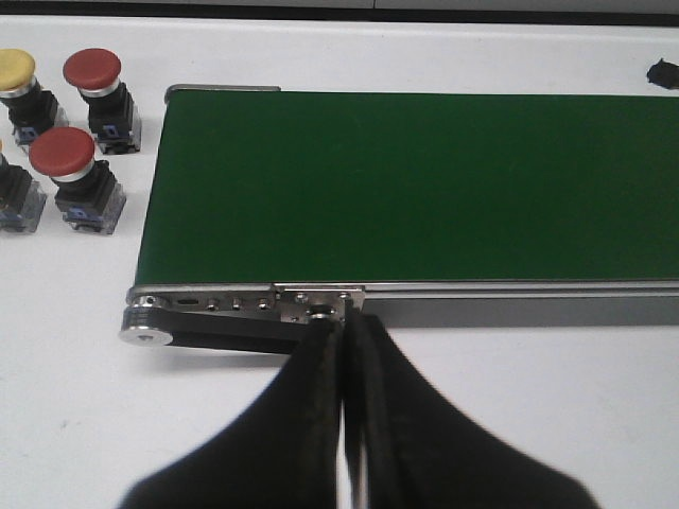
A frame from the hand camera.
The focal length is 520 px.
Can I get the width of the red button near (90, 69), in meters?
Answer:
0.037 m
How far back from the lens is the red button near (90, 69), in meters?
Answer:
0.363 m
